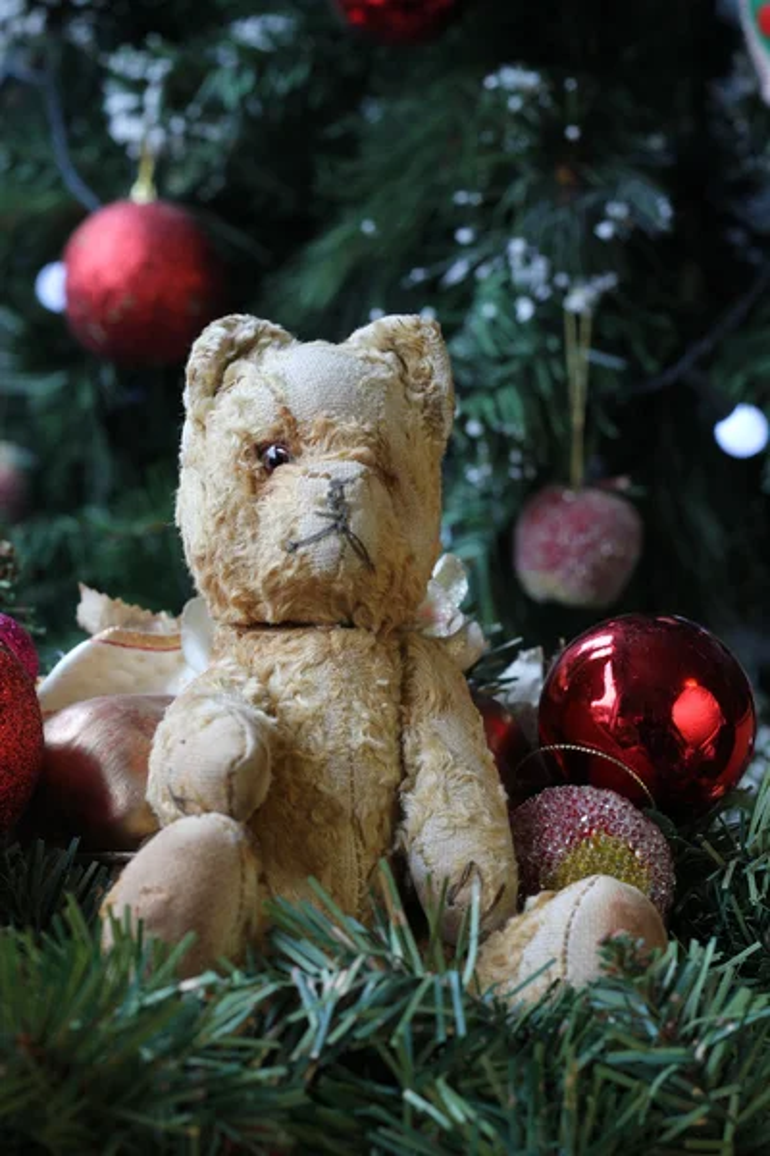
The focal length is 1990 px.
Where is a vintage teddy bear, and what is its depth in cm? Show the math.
Position in the image: (332, 669)
Opposite edges: (268, 322), (482, 981)
Size in pixels = sqrt((482 - 268)^2 + (981 - 322)^2) = 693 px
Physical size ≈ 21.1 cm
Distance = focal length * physical size / size in pixels = 1990 * 21.1 / 693 = 60.6 cm
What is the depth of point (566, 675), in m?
0.69
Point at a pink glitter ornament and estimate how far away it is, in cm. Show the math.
Position in the image: (590, 842)
Opposite edges: (511, 823), (672, 864)
Size in pixels = sqrt((672 - 511)^2 + (864 - 823)^2) = 166 px
Physical size ≈ 5.2 cm
Distance = focal length * physical size / size in pixels = 1990 * 5.2 / 166 = 62.3 cm
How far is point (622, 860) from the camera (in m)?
0.62
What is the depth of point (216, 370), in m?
0.63
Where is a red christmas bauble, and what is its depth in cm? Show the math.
Position in the image: (651, 713)
Opposite edges: (551, 669), (749, 756)
Size in pixels = sqrt((749 - 551)^2 + (756 - 669)^2) = 216 px
Physical size ≈ 7.4 cm
Distance = focal length * physical size / size in pixels = 1990 * 7.4 / 216 = 68.2 cm
